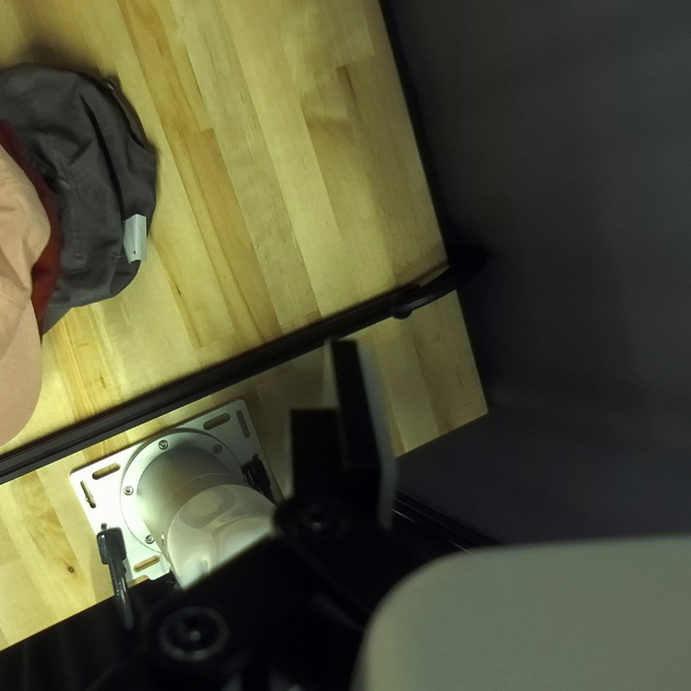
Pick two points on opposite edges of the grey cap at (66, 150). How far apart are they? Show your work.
Real size ~ 18.6 cm
Endpoints: (34, 65), (119, 292)
Size in the image = sqrt((119 - 34)**2 + (292 - 65)**2) = 242 px
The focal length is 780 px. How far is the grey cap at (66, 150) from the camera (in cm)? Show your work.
Distance = focal length * real size / size in the image = 780 * 18.6 / 242 = 60.0 cm
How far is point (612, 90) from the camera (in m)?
0.560
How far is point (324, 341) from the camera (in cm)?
78.1
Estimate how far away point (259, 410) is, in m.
0.777
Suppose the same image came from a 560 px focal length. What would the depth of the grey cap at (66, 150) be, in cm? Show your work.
Distance = focal length * real size / size in the image = 560 * 18.6 / 242 = 43.0 cm
